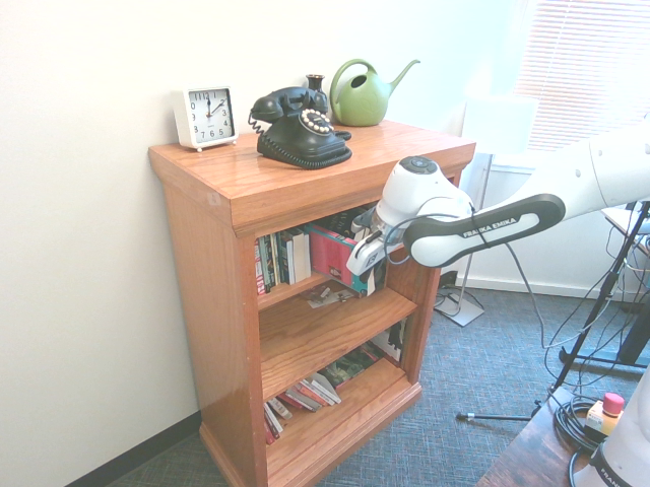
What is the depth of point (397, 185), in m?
0.76
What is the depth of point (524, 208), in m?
0.62
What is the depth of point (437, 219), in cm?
70.7
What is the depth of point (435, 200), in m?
0.76
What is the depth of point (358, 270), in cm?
85.8
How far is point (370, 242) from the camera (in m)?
0.82
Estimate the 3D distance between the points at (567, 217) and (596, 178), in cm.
7.0
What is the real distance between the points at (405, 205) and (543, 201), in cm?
24.1
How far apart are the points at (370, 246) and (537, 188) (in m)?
0.33
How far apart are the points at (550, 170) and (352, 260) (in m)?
0.40
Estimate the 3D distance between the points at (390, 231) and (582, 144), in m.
0.35
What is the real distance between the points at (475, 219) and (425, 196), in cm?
13.1
